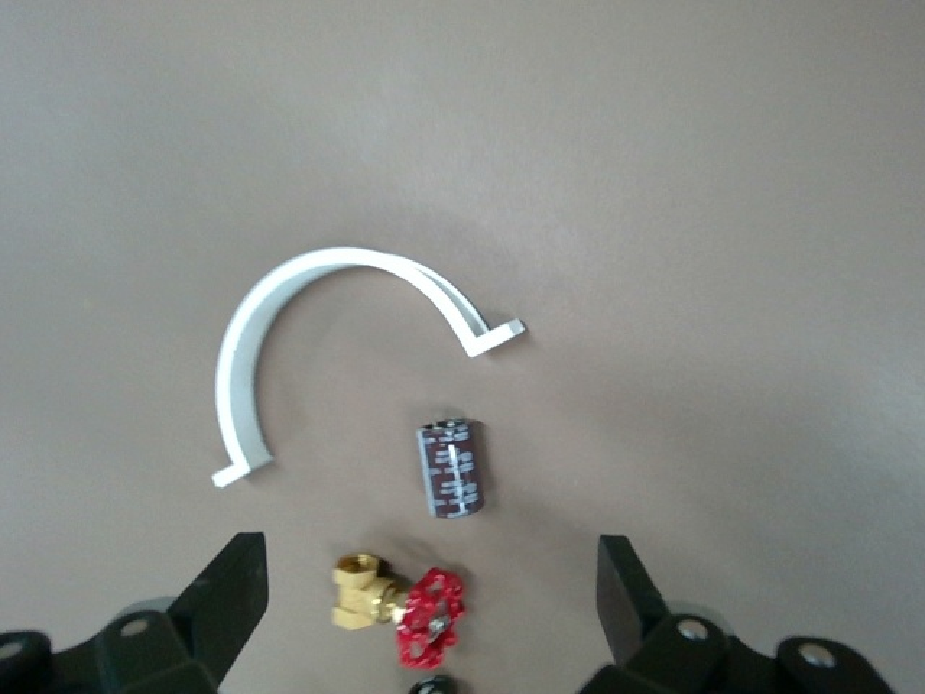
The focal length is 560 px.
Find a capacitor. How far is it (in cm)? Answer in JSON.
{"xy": [450, 466], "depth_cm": 28.4}
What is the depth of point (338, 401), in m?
0.33
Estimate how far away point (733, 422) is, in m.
0.27
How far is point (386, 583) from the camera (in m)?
0.31
